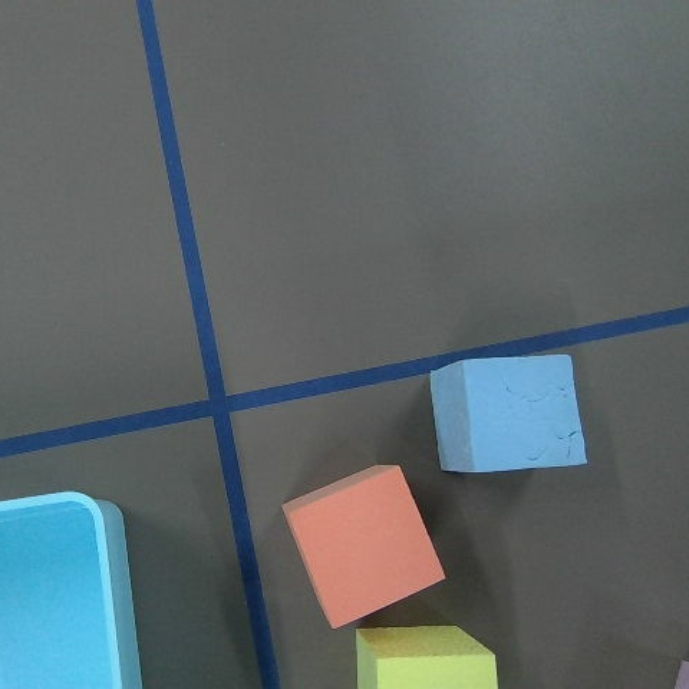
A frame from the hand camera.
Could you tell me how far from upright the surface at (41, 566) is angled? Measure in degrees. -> About 90°.
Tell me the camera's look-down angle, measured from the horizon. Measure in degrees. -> About 77°.
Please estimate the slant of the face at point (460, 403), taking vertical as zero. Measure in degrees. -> About 4°.
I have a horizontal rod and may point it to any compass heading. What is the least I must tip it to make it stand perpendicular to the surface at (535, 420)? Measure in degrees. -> About 90°.
